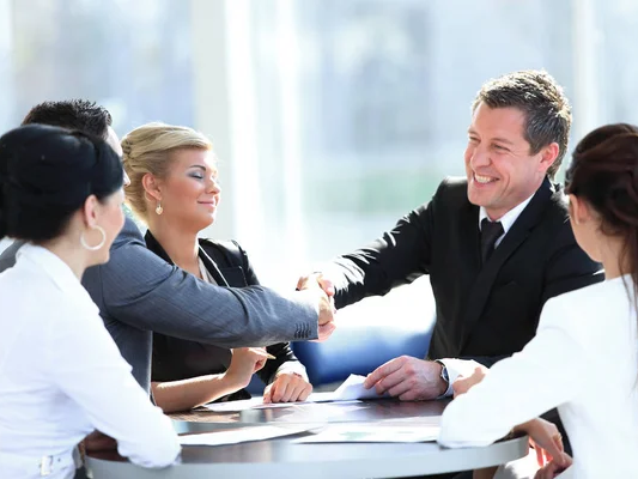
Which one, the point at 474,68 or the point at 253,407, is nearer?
the point at 253,407

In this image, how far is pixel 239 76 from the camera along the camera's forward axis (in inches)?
435

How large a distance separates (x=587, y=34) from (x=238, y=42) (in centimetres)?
178

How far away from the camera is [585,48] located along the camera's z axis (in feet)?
35.2

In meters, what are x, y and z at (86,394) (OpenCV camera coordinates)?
(-0.42, 0.28, 3.87)

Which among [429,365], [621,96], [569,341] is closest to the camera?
[569,341]

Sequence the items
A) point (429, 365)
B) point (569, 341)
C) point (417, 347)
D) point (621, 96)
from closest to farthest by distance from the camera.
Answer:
point (569, 341)
point (429, 365)
point (417, 347)
point (621, 96)

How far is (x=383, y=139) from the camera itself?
11.5 metres

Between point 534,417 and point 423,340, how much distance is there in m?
3.19

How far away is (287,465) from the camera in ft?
12.5

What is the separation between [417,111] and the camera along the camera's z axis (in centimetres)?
1141

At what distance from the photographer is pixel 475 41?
11.0 meters

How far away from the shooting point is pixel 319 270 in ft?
21.7

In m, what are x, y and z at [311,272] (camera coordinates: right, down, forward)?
(-0.02, 0.10, 6.57)

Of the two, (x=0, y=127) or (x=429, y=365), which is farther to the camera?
(x=0, y=127)

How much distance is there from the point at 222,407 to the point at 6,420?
55.9 inches

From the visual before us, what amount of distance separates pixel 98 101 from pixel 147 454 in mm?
8797

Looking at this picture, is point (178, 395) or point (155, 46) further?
point (155, 46)

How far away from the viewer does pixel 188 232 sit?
20.3 ft

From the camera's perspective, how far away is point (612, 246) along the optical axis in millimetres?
4063

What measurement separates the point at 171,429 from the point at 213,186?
2.31 m

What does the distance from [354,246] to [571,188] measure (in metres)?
7.48

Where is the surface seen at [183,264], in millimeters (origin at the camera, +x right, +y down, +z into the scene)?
(-388, 70, 6148)
